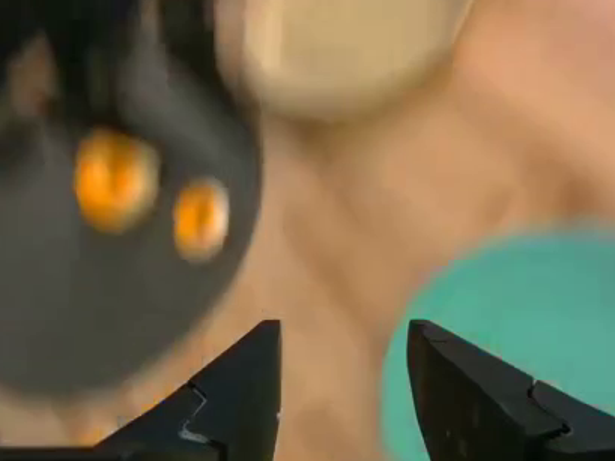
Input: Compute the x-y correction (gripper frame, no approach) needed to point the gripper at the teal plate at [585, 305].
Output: right 15.1cm / down 6.8cm
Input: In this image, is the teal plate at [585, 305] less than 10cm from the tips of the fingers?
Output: no
